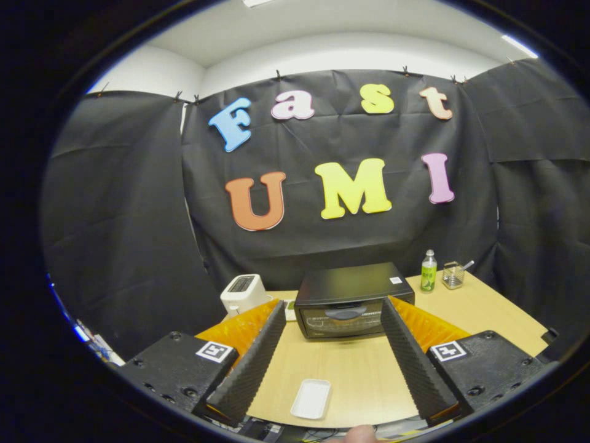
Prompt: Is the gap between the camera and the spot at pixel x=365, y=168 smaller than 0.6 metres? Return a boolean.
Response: false

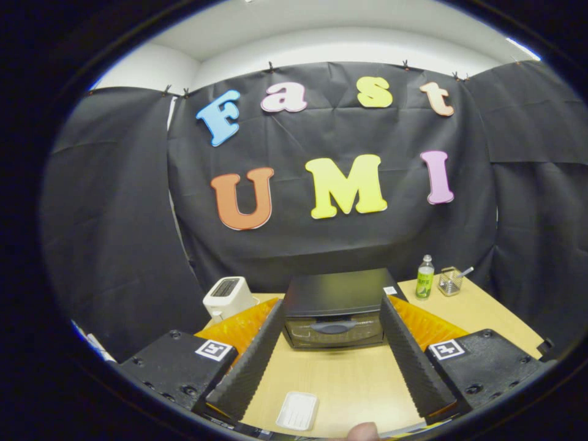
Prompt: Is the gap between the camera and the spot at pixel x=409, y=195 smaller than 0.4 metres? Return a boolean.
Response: false

